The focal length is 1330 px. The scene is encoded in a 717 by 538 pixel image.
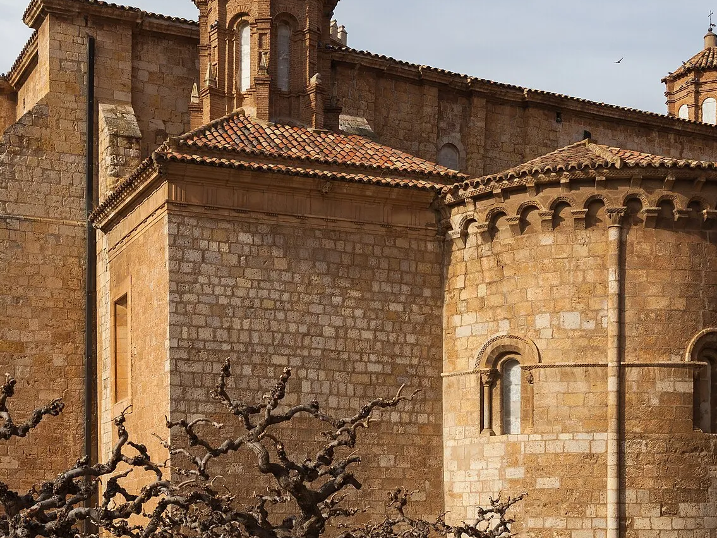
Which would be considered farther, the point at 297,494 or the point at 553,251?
the point at 553,251

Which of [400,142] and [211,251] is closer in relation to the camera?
[211,251]

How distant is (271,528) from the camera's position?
13.7 meters

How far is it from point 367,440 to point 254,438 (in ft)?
31.9

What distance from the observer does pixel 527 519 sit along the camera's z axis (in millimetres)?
21940

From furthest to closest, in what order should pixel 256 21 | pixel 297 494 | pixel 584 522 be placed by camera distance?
pixel 256 21
pixel 584 522
pixel 297 494

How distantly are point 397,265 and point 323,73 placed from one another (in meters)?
5.64

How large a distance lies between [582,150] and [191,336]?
7944mm

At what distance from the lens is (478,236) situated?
76.9ft

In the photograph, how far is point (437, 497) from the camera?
76.5ft

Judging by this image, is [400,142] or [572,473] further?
[400,142]

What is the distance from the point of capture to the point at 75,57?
26705mm

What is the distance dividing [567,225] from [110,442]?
30.9 feet

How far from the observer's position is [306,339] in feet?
74.4

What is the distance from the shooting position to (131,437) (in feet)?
78.0

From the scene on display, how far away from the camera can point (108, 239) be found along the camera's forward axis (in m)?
25.8

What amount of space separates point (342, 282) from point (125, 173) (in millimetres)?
5551

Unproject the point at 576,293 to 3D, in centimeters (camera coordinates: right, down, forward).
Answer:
(359, 40, 2237)

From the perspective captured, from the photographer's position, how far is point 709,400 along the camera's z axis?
2244 centimetres

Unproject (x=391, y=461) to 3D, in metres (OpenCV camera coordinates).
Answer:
(0.57, 3.31, 23.07)

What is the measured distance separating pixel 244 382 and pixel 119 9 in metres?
9.24

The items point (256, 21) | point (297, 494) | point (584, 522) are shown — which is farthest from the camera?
point (256, 21)

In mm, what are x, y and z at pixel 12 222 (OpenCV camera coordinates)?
(-6822, -922, 25994)
